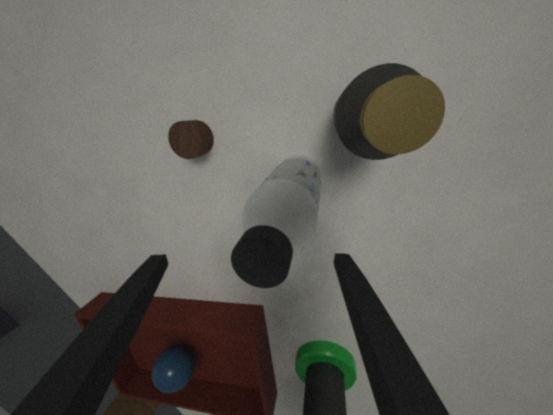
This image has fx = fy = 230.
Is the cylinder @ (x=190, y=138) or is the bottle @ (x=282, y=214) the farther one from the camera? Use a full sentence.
Of the cylinder @ (x=190, y=138) and the bottle @ (x=282, y=214), the one farther from the camera is the cylinder.
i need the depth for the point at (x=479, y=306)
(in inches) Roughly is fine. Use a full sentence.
The point at (x=479, y=306) lies at roughly 11in from the camera.
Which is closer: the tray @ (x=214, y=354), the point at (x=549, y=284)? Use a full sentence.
In the comparison between the tray @ (x=214, y=354) and the point at (x=549, y=284), the closer to the camera is the point at (x=549, y=284).
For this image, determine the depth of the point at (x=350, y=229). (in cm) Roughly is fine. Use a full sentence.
Measured from the camera, the point at (x=350, y=229) is 26cm away.
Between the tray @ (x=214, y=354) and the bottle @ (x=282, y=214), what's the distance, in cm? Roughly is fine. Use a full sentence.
The tray @ (x=214, y=354) and the bottle @ (x=282, y=214) sit about 39cm from each other.
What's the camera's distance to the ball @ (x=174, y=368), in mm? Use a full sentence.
From where the picture was taken, the ball @ (x=174, y=368) is about 356mm away.
